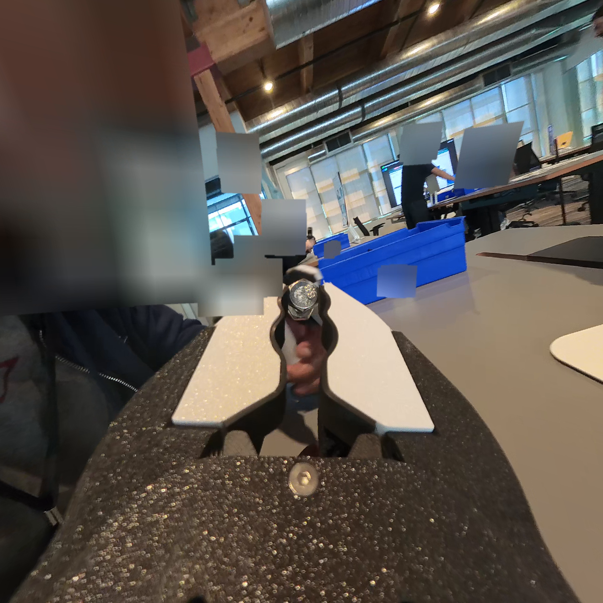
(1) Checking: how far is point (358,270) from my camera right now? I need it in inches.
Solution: about 19.0 in
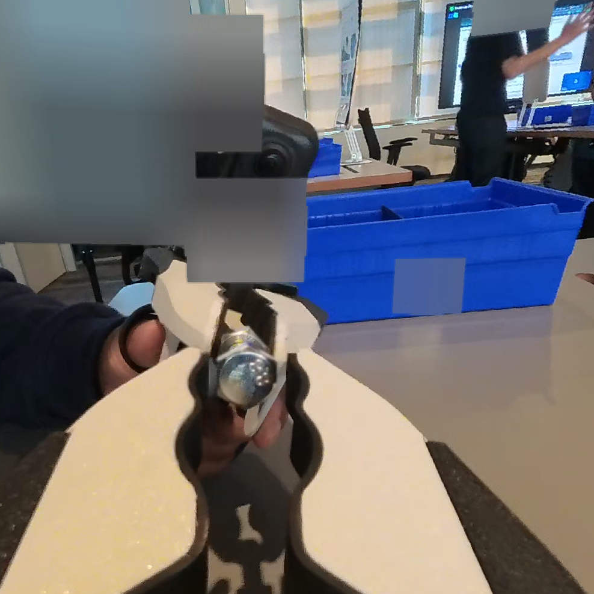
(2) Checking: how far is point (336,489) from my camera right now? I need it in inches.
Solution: about 3.2 in
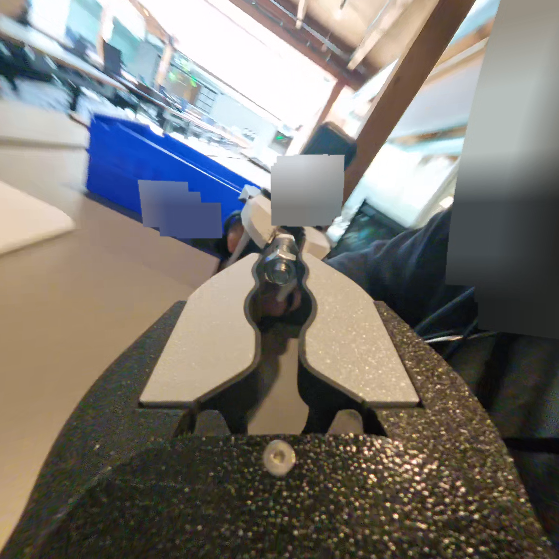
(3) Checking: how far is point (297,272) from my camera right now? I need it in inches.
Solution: about 4.9 in
